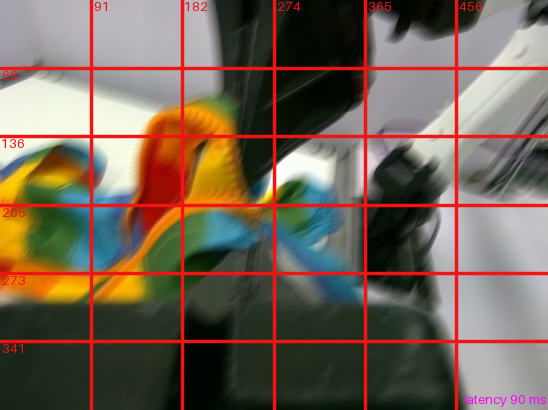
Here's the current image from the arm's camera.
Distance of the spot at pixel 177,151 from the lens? Depth: 6.3 in.
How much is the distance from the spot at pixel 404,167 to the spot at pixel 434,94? Straight line: 12.3 in.
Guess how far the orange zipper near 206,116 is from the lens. It's 5.5 in away.
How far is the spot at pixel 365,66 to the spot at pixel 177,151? Best guess: 4.2 in.
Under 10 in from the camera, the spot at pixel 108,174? no
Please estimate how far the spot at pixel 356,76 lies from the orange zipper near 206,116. I get 3.2 in.
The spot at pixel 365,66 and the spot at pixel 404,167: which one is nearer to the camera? the spot at pixel 365,66
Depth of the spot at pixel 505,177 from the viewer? Approximately 27.2 in.
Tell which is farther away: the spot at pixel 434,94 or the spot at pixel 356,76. I'd go with the spot at pixel 434,94.
